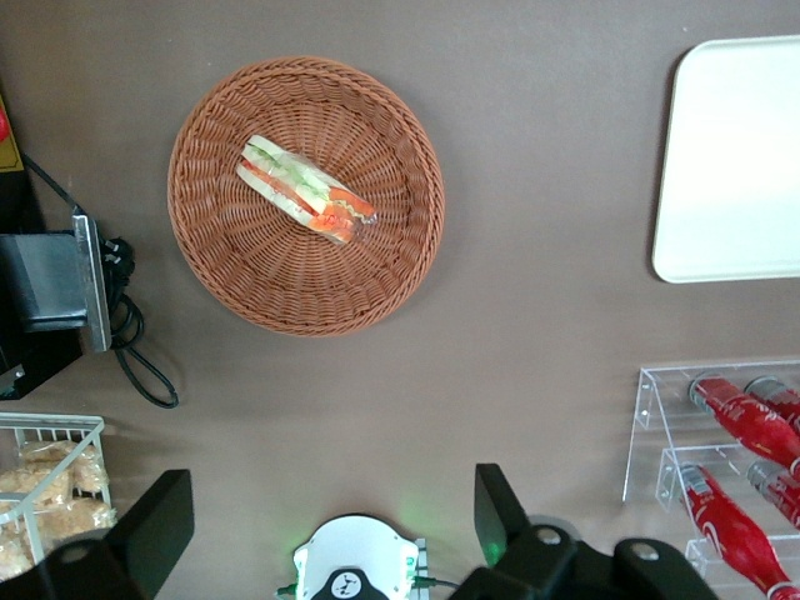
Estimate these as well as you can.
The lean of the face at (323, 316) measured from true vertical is 38°.
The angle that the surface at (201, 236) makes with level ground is 58°.
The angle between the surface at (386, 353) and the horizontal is 0°.
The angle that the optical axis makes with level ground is 71°.
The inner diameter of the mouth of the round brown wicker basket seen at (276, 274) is 10.8 inches.
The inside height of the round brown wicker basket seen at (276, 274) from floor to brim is 1.9 inches.
